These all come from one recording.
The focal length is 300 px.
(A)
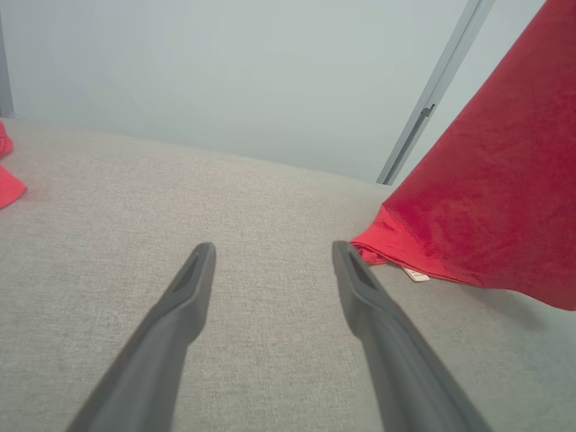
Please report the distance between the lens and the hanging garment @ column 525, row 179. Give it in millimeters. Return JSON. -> {"estimate_mm": 267}
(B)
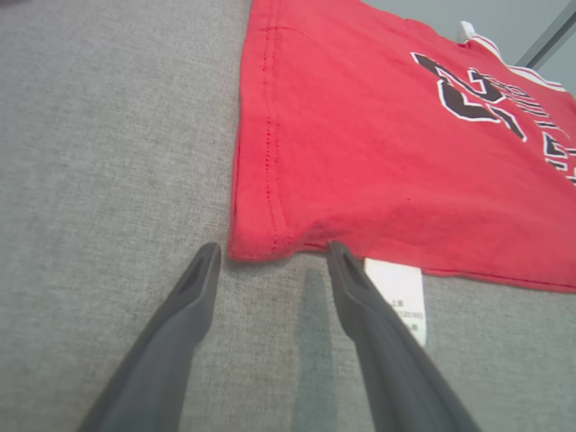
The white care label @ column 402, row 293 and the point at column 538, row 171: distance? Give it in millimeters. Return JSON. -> {"estimate_mm": 155}
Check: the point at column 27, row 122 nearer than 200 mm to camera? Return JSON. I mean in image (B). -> {"estimate": true}
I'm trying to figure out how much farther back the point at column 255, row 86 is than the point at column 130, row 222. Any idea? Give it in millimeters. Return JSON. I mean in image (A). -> {"estimate_mm": 406}
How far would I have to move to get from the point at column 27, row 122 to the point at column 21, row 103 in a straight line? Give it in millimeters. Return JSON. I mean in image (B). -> {"estimate_mm": 11}
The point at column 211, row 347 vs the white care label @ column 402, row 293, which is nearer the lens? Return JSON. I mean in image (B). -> {"estimate": "point at column 211, row 347"}
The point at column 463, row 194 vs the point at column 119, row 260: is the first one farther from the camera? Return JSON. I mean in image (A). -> {"estimate": true}
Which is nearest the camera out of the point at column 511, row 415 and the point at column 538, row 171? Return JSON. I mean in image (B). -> {"estimate": "point at column 511, row 415"}
